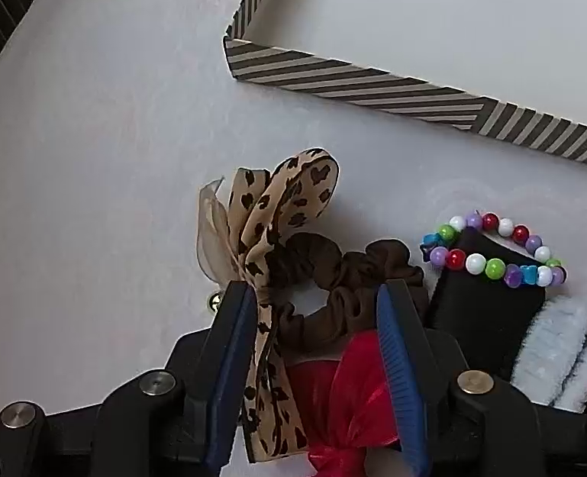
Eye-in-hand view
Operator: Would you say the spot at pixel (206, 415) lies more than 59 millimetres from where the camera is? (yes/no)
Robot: yes
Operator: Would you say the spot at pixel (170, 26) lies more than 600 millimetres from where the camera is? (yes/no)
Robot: no
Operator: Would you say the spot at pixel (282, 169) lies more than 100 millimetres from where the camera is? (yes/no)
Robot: yes
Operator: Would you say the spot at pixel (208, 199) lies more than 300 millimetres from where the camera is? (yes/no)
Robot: no
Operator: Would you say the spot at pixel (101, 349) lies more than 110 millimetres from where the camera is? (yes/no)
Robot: yes
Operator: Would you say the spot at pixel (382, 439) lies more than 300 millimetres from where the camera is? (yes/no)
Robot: no
